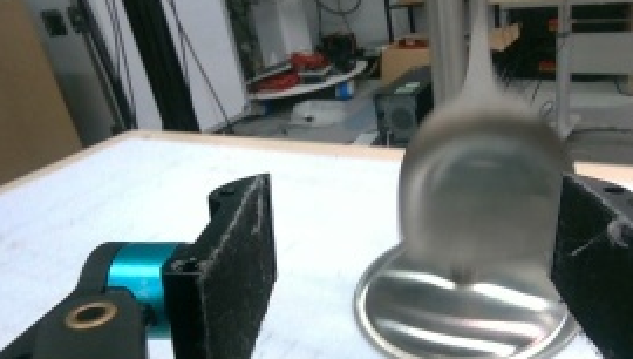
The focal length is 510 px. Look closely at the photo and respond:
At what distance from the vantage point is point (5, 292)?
447 mm

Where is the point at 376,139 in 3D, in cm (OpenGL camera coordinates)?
(24.6, 16.1, -206.1)

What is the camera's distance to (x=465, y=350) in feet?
0.886

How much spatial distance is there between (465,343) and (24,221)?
50.8cm

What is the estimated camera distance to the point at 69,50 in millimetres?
2252

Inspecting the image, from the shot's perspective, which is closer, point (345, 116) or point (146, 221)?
point (146, 221)

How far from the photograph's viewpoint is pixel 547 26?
7.936 ft

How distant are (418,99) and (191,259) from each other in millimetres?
1758

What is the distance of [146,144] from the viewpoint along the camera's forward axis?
2.501 ft

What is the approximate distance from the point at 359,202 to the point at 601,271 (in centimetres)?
38.2

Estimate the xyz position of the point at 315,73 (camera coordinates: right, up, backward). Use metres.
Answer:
(0.001, 0.599, -2.928)

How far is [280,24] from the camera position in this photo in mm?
3043

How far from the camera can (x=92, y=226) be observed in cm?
53.3

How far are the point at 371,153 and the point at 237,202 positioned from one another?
0.486m

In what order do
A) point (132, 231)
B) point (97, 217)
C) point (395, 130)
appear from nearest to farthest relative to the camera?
point (132, 231) < point (97, 217) < point (395, 130)

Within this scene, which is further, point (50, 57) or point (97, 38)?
point (50, 57)

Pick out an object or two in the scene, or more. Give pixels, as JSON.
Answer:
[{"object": "spoon bowl", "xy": [479, 193]}]

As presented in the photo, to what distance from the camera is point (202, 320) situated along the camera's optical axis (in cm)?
7.0
